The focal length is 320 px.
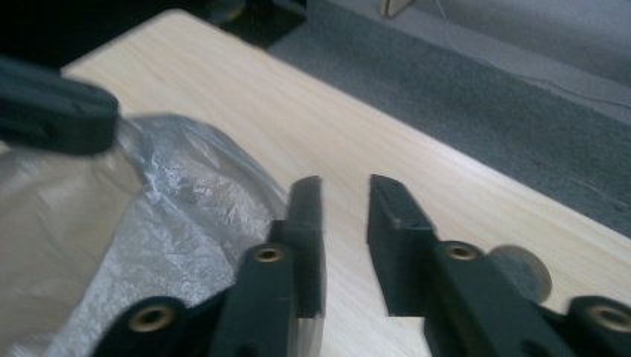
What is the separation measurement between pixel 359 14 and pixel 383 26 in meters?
0.15

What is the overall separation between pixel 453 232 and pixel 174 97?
13.24 inches

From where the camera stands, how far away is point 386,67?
135.5cm

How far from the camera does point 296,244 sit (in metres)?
0.08

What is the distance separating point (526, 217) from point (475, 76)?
121.0cm

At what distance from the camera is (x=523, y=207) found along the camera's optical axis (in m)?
0.28

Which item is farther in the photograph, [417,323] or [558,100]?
[558,100]

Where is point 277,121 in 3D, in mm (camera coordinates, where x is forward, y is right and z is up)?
(354, -40, 64)

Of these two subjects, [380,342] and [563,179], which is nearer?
[380,342]

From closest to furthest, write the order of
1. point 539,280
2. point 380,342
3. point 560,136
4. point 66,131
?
point 66,131 < point 380,342 < point 539,280 < point 560,136

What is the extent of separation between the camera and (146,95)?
386 millimetres

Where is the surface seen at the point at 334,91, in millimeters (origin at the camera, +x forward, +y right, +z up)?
(377, 23, 103)

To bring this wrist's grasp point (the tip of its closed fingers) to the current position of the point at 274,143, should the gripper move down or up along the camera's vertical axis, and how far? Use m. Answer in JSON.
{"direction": "up", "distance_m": 0.046}

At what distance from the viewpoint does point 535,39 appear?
4.632ft

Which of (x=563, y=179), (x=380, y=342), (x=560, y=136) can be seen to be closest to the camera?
(x=380, y=342)

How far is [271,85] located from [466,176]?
0.24m

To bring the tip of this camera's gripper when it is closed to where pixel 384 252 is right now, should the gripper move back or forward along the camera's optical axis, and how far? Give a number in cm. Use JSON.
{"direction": "back", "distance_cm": 3.0}

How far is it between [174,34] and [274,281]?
0.49 m

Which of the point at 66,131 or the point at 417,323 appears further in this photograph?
the point at 417,323

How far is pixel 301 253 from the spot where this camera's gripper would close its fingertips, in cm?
3.9

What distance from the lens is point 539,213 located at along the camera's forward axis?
281 millimetres

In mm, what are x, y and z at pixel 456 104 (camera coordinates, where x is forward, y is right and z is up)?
(1220, 538, 285)

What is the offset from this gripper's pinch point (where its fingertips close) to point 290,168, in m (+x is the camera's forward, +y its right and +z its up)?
(0.206, -0.032, 0.019)

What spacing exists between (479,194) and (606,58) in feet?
5.11

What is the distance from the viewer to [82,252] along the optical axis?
25.5cm

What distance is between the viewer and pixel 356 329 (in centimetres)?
23.7

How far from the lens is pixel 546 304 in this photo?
24.0 centimetres
